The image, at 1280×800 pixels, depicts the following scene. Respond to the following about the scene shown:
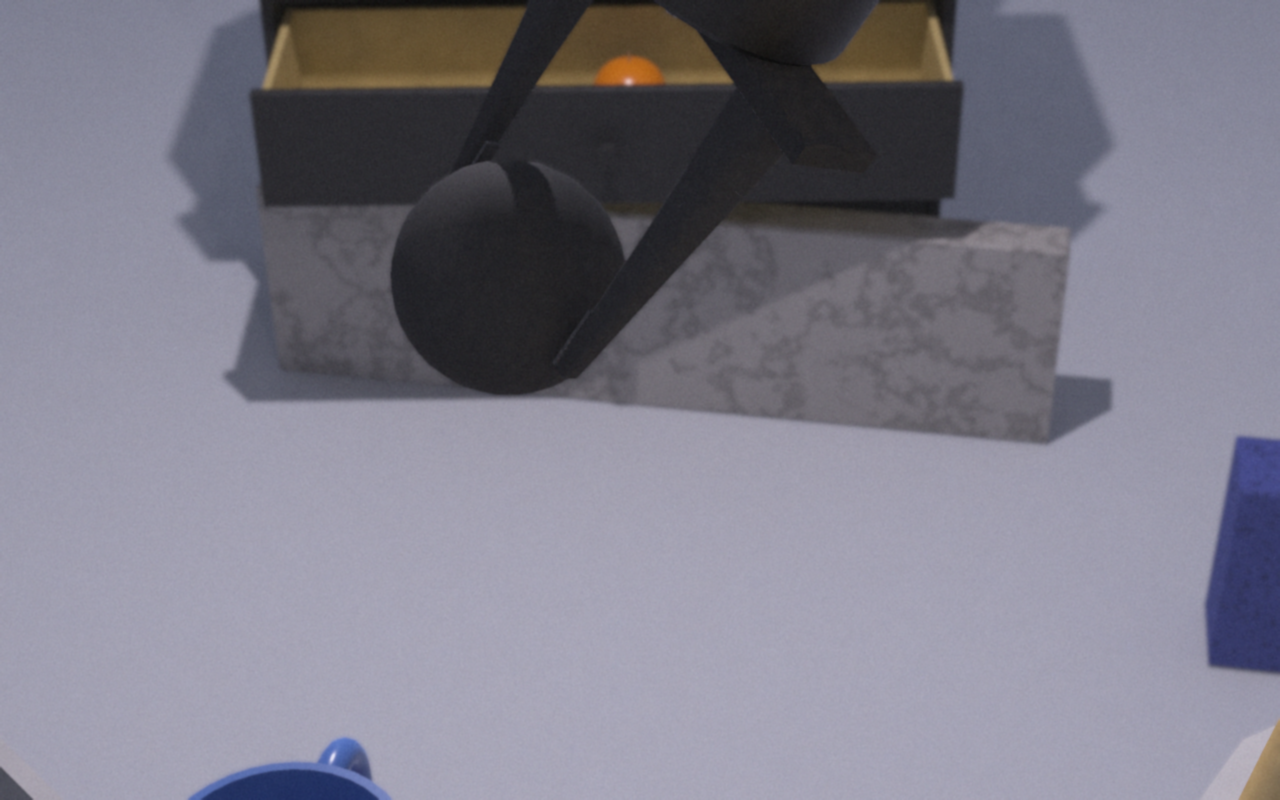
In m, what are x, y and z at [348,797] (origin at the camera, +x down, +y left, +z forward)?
(0.115, 0.084, 0.610)

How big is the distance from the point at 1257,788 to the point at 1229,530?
1677 millimetres

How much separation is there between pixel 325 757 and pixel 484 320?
0.650ft

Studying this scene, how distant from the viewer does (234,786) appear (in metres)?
0.607

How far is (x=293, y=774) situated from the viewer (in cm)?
61.0

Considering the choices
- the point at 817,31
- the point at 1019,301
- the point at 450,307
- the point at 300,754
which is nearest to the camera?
the point at 817,31

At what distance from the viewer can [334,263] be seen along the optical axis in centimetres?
237.7

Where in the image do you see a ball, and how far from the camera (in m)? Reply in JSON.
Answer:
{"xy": [501, 273], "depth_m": 0.481}

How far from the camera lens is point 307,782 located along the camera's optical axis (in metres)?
0.612

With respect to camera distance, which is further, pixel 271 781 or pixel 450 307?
pixel 271 781

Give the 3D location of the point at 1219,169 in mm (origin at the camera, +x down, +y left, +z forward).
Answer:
(-310, -779, 2846)

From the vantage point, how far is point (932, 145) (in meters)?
2.141

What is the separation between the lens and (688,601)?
2138 millimetres

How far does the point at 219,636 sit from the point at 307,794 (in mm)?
1528

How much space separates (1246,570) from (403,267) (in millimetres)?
1616

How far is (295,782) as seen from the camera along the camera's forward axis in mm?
612

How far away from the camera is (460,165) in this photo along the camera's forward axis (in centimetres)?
52.0
